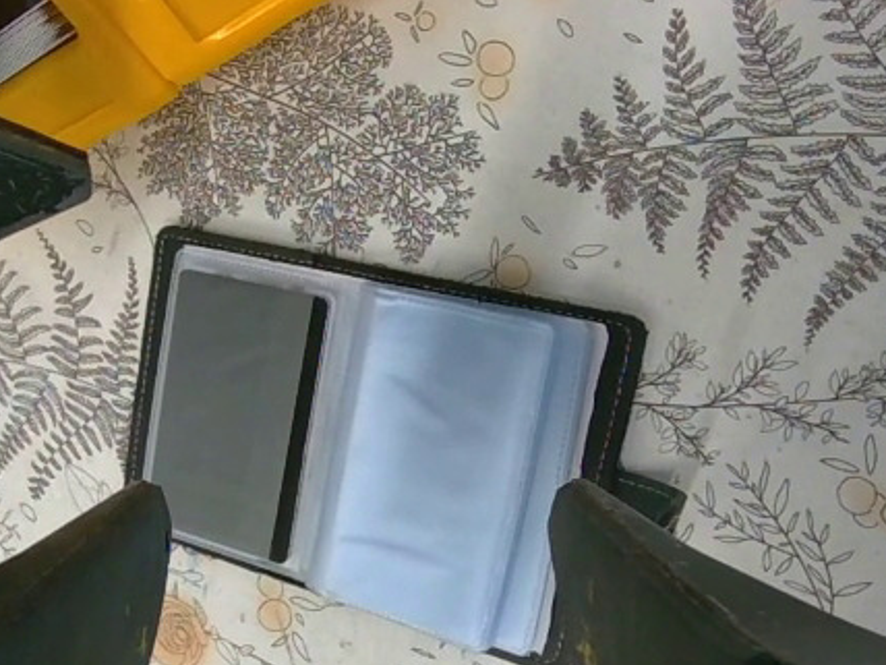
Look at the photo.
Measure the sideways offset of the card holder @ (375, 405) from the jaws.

Best guess: 5 millimeters to the right.

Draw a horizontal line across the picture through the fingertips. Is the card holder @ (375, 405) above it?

Yes.

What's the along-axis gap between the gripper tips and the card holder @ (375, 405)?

84 millimeters more.

